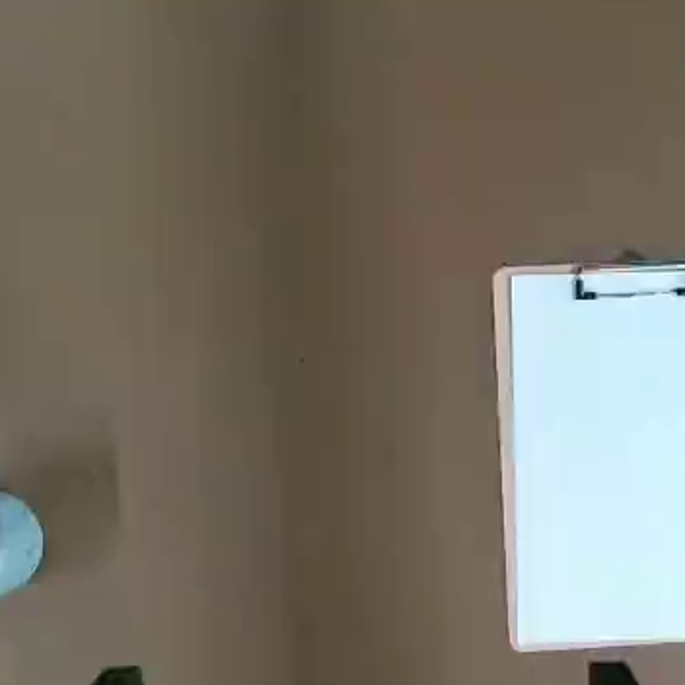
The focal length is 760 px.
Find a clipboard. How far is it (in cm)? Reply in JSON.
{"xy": [635, 362], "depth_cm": 59.7}
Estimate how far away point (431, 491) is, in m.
0.603
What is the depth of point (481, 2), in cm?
58.4
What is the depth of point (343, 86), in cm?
58.6
